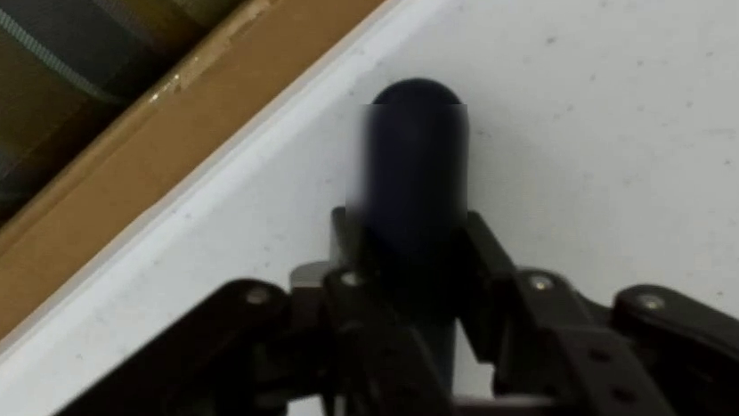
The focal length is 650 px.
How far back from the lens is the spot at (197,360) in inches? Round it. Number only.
4
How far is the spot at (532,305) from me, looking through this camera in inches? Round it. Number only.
5
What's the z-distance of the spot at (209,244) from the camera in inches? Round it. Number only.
7
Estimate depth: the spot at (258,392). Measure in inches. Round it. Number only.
5
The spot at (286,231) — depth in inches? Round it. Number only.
7
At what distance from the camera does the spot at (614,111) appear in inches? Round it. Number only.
7
